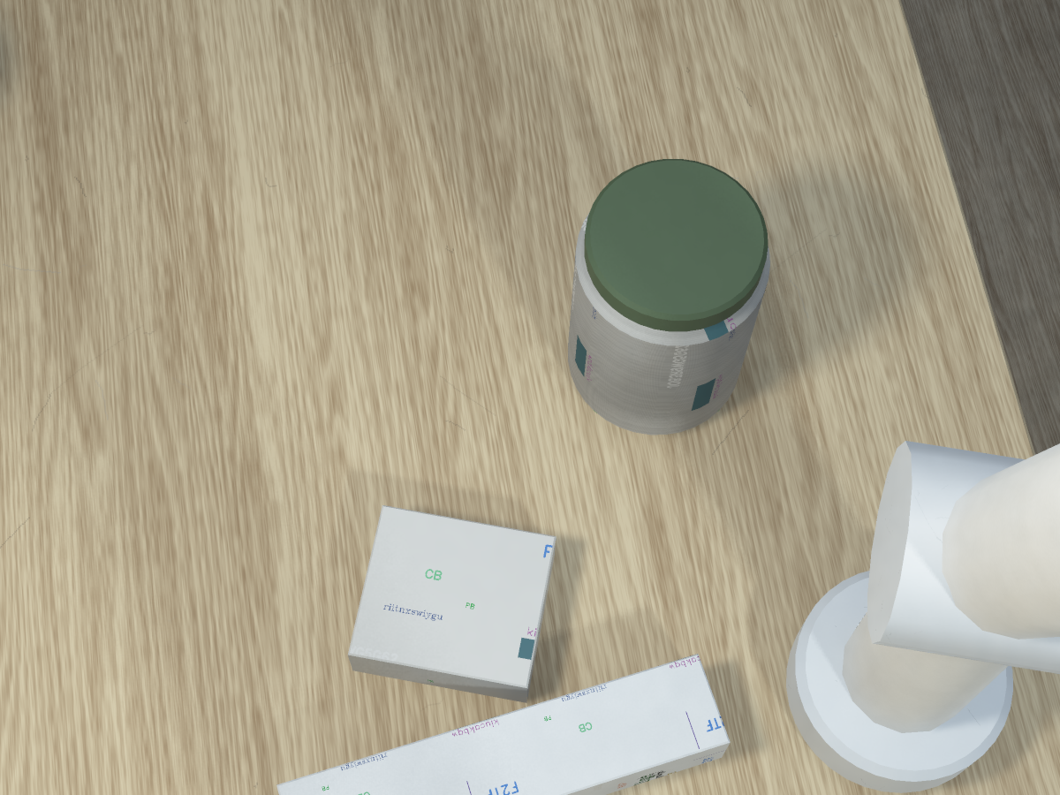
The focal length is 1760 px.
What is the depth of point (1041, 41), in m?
2.044
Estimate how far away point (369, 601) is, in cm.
79.1
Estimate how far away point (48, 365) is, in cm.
86.7
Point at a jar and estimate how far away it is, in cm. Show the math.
Pixel: (665, 295)
Opposite edges: (574, 268), (754, 324)
Size in the image = √((754 - 574)² + (324 - 268)²) = 189 px
Actual size ≈ 8.2 cm
Distance from the camera = focal length · actual size / size in the image = 1760 · 8.2 / 189 = 76.4 cm
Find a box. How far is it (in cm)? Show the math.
Pixel: (452, 603)
Opposite edges: (363, 586), (542, 619)
Size in the image = √((542 - 363)² + (619 - 586)²) = 182 px
Actual size ≈ 8.2 cm
Distance from the camera = focal length · actual size / size in the image = 1760 · 8.2 / 182 = 79.3 cm
